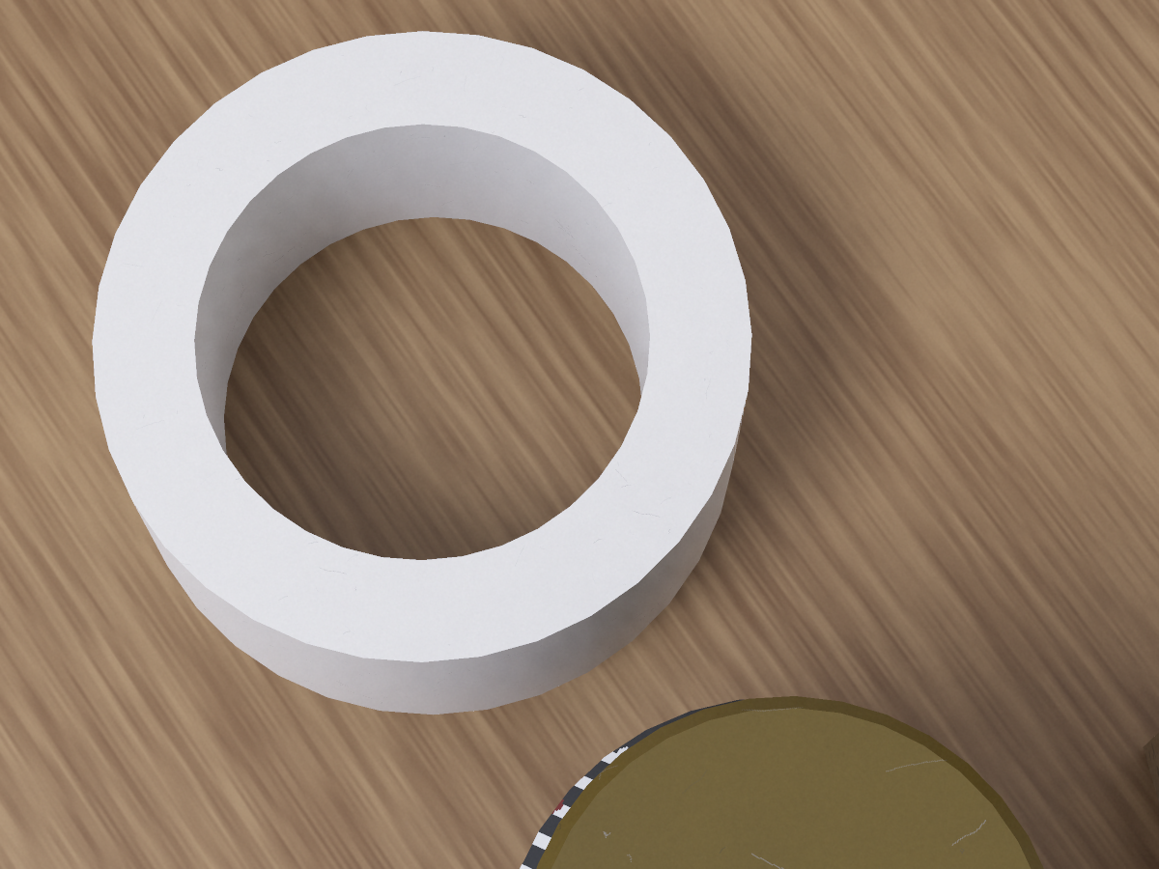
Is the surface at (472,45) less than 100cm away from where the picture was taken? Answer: Yes.
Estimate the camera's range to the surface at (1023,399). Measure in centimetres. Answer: Roughly 57.6cm.
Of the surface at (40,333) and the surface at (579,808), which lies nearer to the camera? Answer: The surface at (579,808).
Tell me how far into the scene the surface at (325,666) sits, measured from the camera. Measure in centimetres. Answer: Roughly 53.1cm.
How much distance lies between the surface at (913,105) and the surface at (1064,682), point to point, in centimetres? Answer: Roughly 11.2cm.
